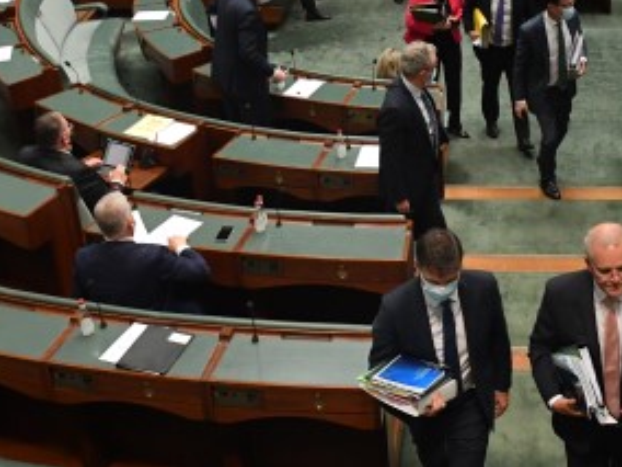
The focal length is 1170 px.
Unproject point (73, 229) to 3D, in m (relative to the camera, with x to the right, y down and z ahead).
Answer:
(-1.29, -0.03, 6.83)

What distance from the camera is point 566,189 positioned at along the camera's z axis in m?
8.18

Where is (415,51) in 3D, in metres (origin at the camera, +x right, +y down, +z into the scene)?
(0.55, -0.96, 6.15)

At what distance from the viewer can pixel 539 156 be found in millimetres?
7987

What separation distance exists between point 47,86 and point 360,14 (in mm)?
4178

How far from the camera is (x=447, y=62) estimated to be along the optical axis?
8.74m

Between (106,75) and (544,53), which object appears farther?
(106,75)

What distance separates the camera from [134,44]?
1087cm

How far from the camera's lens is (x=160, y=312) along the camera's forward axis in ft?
18.4

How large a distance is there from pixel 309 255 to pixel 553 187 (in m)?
2.66

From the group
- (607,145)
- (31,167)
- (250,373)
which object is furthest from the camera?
(607,145)

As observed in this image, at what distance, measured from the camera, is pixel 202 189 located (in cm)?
777

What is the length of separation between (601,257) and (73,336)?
249 cm

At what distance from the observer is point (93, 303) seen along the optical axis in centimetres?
558

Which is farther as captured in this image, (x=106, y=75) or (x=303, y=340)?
(x=106, y=75)

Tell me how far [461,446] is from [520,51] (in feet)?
13.0

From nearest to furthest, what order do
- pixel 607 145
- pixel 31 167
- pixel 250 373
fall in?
pixel 250 373
pixel 31 167
pixel 607 145

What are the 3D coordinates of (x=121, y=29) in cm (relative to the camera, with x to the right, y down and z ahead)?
(-158, -175, 1044)

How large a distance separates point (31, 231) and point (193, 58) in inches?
110

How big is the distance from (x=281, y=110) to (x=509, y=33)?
1734mm

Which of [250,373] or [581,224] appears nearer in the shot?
[250,373]

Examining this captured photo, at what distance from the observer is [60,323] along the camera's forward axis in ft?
17.9

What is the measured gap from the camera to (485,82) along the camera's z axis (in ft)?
28.8
